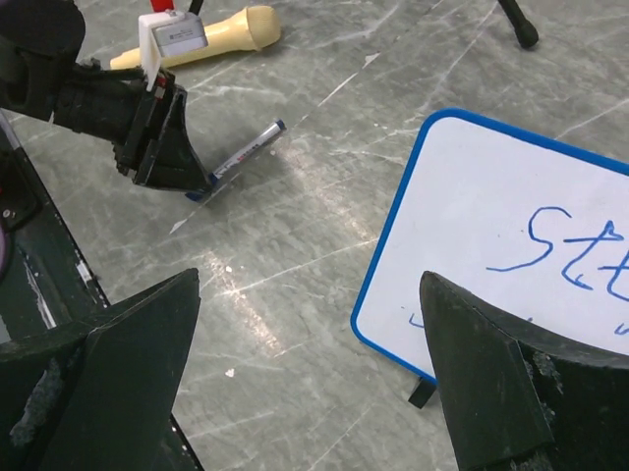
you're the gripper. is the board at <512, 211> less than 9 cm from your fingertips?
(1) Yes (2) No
(2) No
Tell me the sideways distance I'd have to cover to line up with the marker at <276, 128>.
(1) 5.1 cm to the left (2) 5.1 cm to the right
(1) 5.1 cm to the left
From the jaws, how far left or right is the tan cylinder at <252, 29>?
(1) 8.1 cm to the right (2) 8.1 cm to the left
(2) 8.1 cm to the left
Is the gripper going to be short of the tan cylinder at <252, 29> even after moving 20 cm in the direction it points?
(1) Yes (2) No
(1) Yes
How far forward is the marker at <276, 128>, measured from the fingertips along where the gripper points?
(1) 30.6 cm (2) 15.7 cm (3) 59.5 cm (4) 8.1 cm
(1) 30.6 cm
